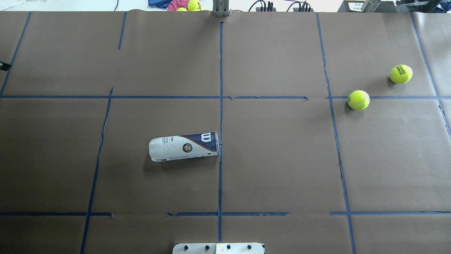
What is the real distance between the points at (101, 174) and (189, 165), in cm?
28.3
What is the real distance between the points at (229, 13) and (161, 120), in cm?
53.4
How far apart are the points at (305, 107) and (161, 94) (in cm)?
52.5
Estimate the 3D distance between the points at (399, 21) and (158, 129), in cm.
107.1
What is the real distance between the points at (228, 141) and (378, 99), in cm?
57.4
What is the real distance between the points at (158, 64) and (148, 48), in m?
0.086
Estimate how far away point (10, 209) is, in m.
0.754
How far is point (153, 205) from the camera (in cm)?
76.3
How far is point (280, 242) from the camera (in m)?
0.731
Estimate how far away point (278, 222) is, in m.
0.750
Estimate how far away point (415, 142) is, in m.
0.847
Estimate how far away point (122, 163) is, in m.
0.814
